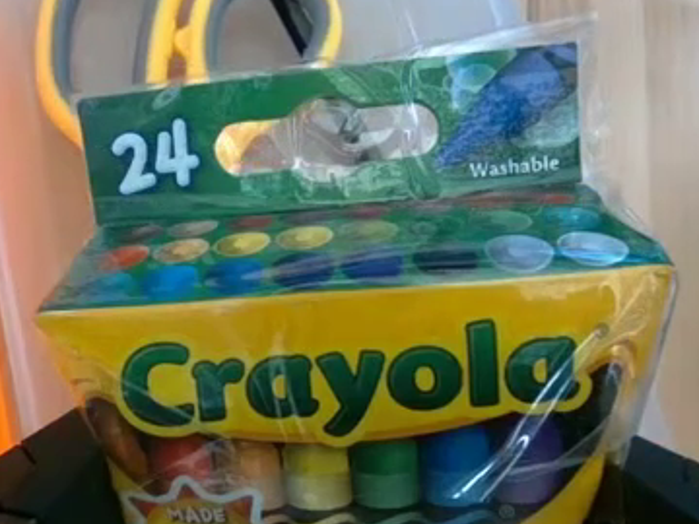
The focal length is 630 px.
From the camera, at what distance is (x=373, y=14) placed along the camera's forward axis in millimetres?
197

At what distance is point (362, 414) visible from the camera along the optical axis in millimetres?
69

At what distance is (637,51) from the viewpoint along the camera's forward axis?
0.233 metres

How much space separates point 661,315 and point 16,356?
5.06 inches

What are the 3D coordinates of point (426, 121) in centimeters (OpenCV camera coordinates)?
(1.0, -1.9, 9.0)

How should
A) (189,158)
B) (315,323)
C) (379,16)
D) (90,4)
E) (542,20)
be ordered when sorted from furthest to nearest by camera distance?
(542,20)
(379,16)
(90,4)
(189,158)
(315,323)

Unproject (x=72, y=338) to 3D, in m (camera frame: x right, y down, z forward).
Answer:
(-0.032, 0.009, 0.068)

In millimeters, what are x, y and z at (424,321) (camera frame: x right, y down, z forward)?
(8, 6, 68)

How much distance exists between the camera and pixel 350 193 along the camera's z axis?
89 millimetres

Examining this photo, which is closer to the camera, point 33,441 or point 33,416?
point 33,441

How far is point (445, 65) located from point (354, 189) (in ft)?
0.069

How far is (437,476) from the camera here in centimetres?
7.1

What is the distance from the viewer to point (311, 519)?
7.2 centimetres

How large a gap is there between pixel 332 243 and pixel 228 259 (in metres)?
0.013

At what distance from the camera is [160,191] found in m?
0.089

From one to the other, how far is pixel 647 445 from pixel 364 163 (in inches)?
2.01

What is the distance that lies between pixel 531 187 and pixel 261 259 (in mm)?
40

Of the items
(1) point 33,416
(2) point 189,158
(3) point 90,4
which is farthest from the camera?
(3) point 90,4

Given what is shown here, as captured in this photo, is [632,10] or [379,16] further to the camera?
[632,10]

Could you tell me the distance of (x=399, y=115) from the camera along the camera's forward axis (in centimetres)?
9.0

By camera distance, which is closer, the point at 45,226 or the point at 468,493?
the point at 468,493

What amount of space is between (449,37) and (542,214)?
13.8 cm

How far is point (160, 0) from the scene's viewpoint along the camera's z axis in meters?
0.161
